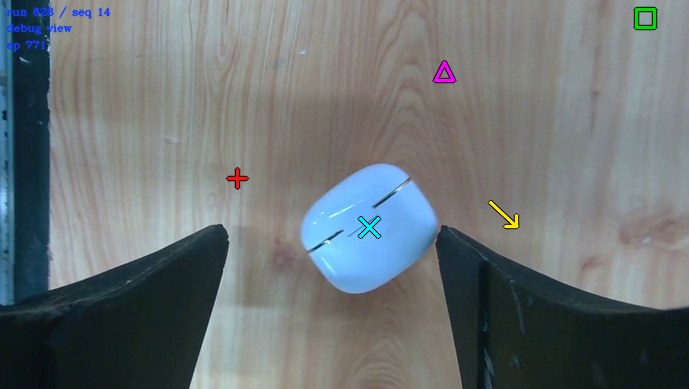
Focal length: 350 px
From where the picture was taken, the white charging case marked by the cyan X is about 0.134 metres away.
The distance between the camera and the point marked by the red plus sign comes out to 0.163 metres.
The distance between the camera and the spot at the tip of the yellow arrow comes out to 0.160 metres.
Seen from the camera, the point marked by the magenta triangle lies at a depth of 0.156 metres.
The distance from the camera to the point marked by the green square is 0.151 metres.
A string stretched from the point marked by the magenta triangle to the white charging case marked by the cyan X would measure 0.080 metres.
